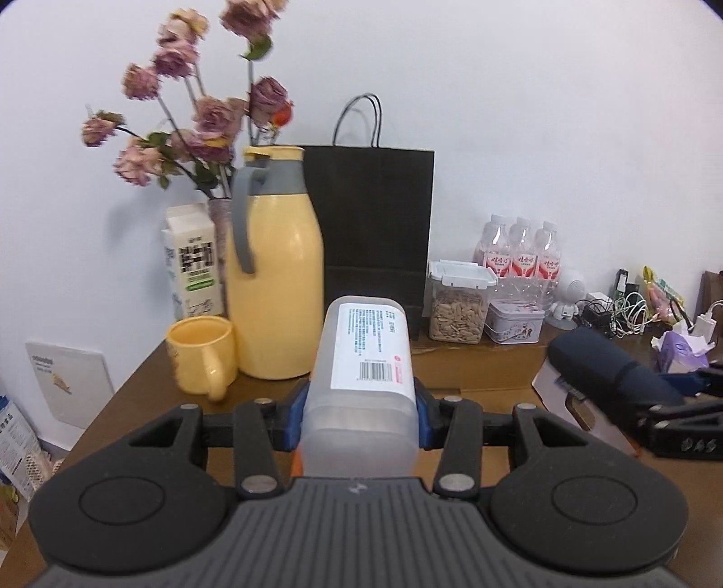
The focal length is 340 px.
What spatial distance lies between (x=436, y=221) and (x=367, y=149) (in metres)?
0.215

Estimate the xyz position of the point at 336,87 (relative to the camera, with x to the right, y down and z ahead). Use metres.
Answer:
(-0.041, -0.401, 0.540)

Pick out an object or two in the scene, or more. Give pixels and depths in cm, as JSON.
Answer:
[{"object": "blue case", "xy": [606, 367], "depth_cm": 19.3}, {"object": "translucent white plastic bottle", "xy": [366, 362], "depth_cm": 12.1}, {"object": "seed container", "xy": [459, 308], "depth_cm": 55.6}, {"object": "black paper bag", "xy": [374, 225], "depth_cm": 53.0}, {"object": "yellow mug", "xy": [201, 353], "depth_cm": 37.7}, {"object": "yellow jug", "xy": [270, 289], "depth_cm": 41.0}]

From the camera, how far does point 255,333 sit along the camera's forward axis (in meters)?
0.428

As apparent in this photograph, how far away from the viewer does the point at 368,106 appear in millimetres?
555

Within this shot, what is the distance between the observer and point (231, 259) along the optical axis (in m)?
0.407

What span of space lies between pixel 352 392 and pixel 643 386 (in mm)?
207

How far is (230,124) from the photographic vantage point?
0.385 meters

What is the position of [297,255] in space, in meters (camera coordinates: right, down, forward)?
(-0.076, -0.058, 0.413)

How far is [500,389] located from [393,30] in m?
0.666

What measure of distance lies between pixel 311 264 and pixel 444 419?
355 millimetres

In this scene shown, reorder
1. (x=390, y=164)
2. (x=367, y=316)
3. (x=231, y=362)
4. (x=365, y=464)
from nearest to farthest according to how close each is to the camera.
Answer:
(x=365, y=464) → (x=367, y=316) → (x=231, y=362) → (x=390, y=164)

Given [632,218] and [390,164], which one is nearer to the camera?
[390,164]

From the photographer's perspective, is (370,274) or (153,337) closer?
(370,274)

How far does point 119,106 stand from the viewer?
0.515 m

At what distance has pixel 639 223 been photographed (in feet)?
2.067

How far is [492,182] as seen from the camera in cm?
60.7

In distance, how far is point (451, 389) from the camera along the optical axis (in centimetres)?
43.7
